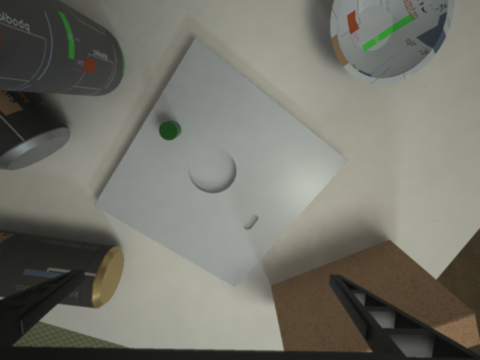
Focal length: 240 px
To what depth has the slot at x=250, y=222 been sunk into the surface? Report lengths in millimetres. 3 millimeters
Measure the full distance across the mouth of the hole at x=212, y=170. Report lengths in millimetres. 42 millimeters
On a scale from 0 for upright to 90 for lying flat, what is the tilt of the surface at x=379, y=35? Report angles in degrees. 90 deg
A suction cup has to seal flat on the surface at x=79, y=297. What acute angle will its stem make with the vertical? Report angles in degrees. 3 deg
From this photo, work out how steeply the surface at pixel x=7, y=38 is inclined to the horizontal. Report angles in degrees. 90 deg
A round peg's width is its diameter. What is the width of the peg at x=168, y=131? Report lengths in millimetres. 14 millimeters
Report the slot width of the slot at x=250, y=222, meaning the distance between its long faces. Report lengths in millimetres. 8 millimeters
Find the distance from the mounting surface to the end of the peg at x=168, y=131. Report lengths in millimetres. 14 millimeters
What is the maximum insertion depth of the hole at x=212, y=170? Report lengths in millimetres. 6 millimeters
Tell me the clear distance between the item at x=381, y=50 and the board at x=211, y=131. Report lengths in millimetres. 48 millimeters
